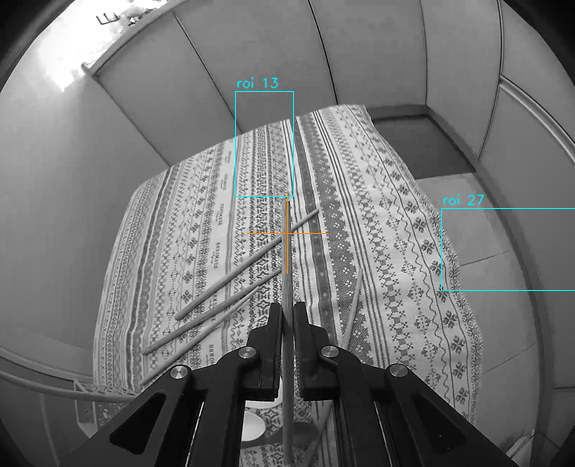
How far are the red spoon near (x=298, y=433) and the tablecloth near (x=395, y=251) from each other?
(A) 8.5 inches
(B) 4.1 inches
A
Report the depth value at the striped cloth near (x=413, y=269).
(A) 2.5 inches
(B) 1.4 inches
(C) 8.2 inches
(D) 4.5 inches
C
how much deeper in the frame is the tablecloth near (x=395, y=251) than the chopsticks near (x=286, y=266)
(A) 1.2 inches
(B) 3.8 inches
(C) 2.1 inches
B
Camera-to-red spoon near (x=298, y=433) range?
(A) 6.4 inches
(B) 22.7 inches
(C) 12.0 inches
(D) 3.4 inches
A
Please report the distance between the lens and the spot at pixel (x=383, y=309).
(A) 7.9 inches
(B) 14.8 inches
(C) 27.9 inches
A
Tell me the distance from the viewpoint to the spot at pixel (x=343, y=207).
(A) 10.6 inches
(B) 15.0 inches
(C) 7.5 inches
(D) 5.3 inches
A
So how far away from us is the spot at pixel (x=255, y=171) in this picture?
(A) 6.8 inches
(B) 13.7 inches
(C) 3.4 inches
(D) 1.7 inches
B
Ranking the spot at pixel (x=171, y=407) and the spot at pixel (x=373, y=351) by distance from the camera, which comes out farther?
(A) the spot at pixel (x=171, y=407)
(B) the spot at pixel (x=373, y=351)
B
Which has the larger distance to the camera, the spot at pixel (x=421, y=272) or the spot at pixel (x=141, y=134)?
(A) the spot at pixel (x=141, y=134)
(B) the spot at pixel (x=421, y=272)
A
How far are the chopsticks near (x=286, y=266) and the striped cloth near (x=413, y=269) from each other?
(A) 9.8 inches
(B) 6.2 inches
B
